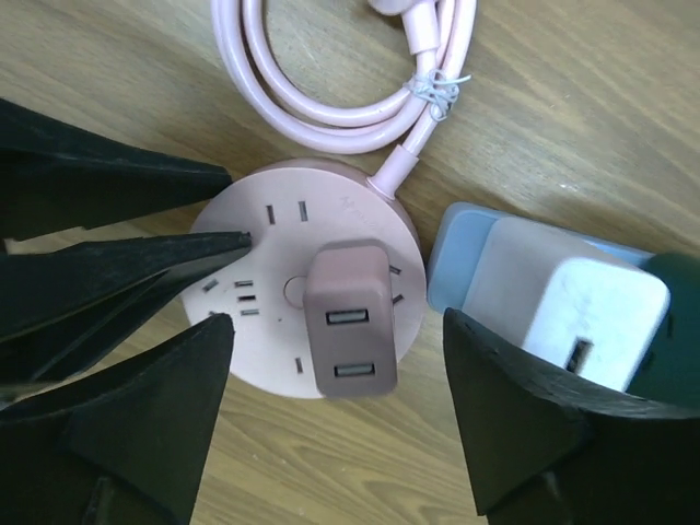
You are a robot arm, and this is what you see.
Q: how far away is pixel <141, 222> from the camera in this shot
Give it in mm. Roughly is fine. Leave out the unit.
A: 199
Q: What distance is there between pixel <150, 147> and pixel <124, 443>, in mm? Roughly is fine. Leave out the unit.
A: 144
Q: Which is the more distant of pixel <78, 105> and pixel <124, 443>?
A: pixel <78, 105>
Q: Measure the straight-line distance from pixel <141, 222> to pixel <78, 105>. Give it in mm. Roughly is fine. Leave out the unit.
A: 55
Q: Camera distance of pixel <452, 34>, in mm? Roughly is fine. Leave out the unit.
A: 161
